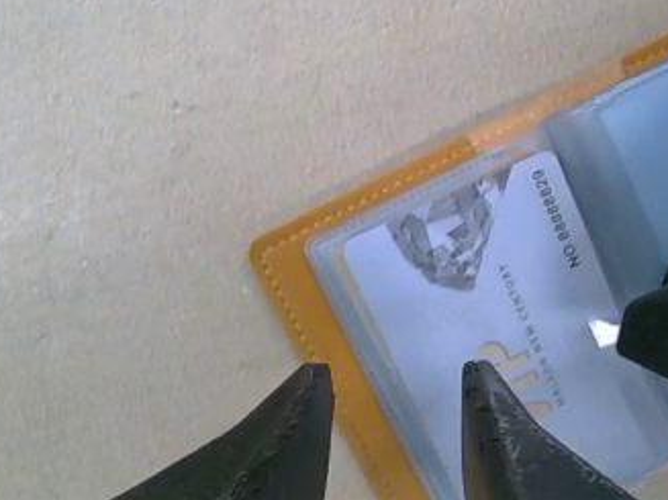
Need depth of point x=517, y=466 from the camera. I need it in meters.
It's roughly 0.090 meters from the lens.
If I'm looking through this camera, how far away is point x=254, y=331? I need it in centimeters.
19.4 centimeters, roughly.
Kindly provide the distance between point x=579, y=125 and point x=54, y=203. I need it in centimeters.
Estimated: 12.4 centimeters.
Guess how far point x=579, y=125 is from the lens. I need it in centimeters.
Its depth is about 18.8 centimeters.
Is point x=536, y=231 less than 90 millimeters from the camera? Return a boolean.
False
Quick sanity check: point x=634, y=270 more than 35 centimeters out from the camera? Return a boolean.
False
